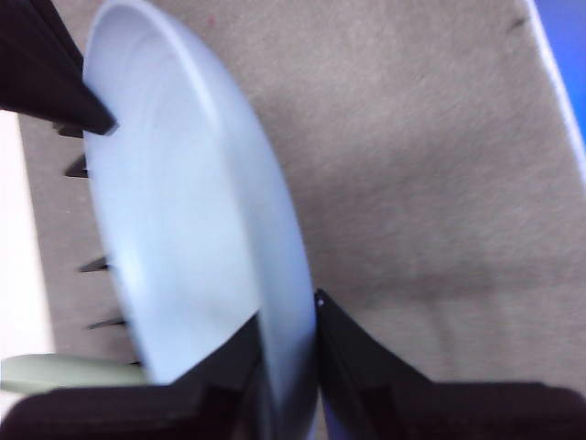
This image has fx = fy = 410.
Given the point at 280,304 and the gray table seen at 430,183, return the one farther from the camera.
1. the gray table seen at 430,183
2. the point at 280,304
1
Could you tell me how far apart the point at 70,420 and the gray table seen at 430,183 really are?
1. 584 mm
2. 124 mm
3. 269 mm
3
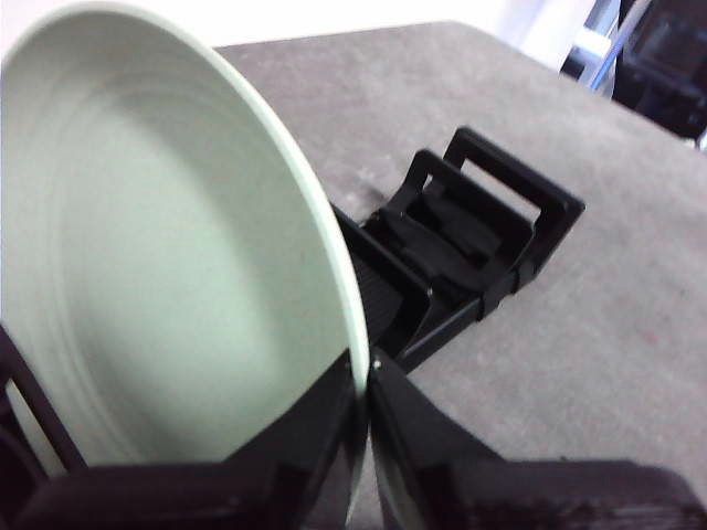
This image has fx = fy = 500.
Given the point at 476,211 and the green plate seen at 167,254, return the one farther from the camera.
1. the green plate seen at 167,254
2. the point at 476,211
2
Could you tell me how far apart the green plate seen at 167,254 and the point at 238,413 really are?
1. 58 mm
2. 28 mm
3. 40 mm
1
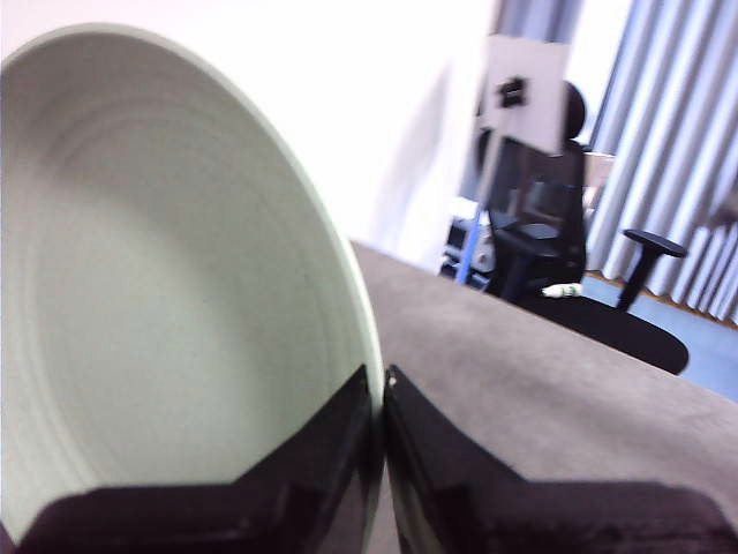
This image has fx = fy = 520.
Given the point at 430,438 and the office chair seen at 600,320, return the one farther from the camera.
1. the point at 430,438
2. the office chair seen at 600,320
2
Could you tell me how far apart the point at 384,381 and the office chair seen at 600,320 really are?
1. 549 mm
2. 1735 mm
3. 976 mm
2
